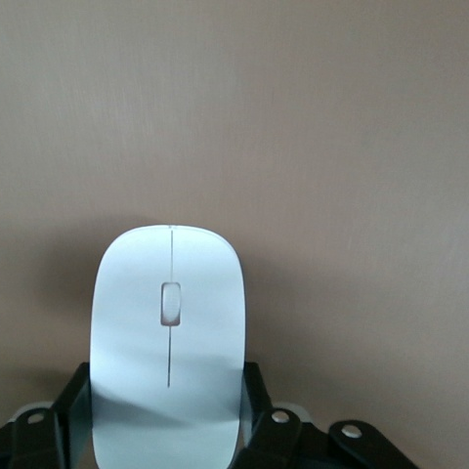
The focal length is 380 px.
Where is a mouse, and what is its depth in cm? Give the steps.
Location: (167, 356)
Edges: (90, 346), (244, 346)
Apparent size = 244 − 90 = 154 px
Real size ≈ 5.8 cm
Distance = focal length × real size ÷ apparent size = 380 × 5.8 ÷ 154 = 14.3 cm
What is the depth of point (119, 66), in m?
0.157
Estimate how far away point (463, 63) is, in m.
0.171
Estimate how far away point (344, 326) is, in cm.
18.6
